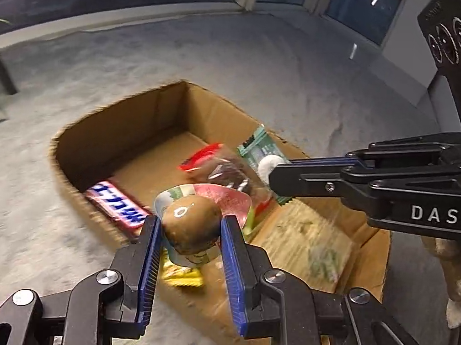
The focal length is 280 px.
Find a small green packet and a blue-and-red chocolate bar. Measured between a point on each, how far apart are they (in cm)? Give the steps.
Small green packet: at (258, 149), depth ≈ 16.9 cm
Blue-and-red chocolate bar: at (128, 215), depth ≈ 20.2 cm
Gap across the image ≈ 10.1 cm
Depth gap = 20.2 − 16.9 = 3.3 cm
Total distance = √(gap across the image² + depth gap²) = √(10.1² + 3.3²) = 10.6 cm
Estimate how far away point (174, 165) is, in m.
0.281
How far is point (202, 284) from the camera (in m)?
0.200
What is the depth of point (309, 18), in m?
1.149
